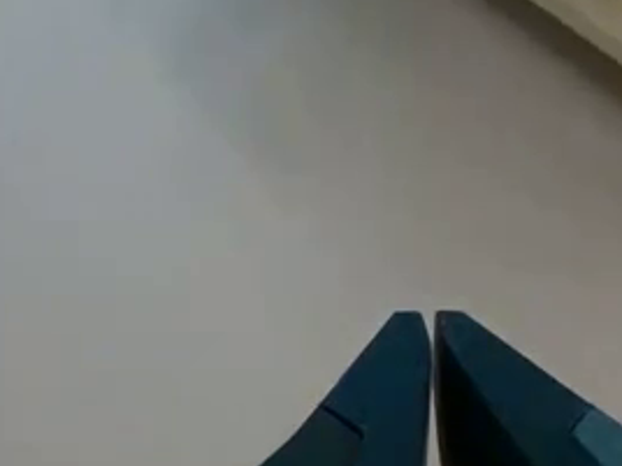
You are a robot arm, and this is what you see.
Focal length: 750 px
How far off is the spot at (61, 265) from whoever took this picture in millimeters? Close to 321 millimetres.
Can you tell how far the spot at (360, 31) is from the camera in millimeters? That's 355 millimetres.
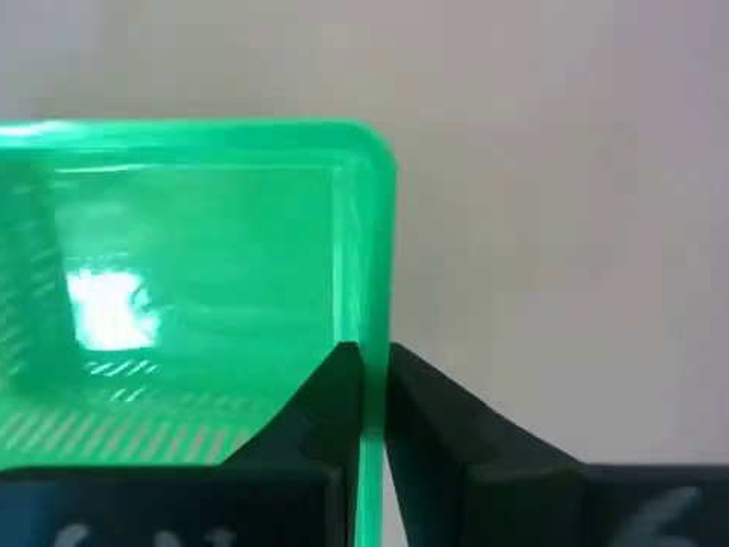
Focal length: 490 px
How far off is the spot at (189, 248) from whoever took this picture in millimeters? Close to 180 millimetres.
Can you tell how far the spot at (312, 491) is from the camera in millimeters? That's 34 millimetres.
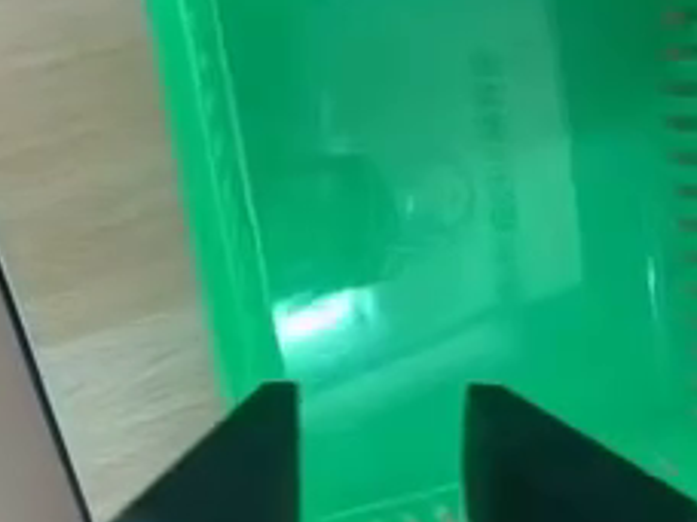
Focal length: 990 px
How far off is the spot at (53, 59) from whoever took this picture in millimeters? Close to 207 millimetres.
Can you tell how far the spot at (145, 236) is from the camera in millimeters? That's 217 millimetres.
